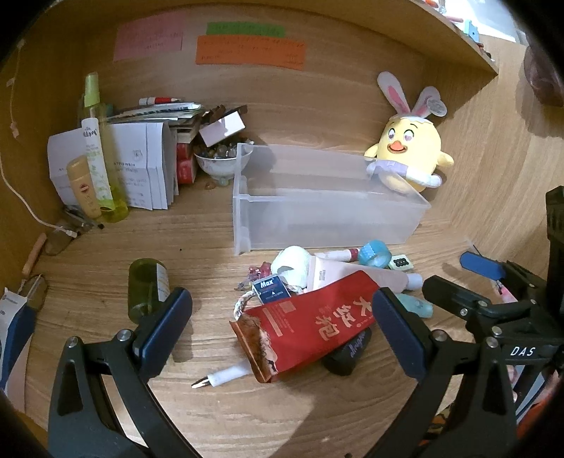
the red packet near [310, 324] camera range - 0.150 metres.
the small blue box near [270, 290] distance from the red packet near [310, 324] - 0.057 metres.
the point at [429, 368] to the point at [433, 212] straight line - 0.453 metres.
the small blue box near [270, 290]-the point at [303, 69] closer to camera - The small blue box near [270, 290].
which nearer the point at [429, 368] vs the point at [198, 97] - The point at [429, 368].
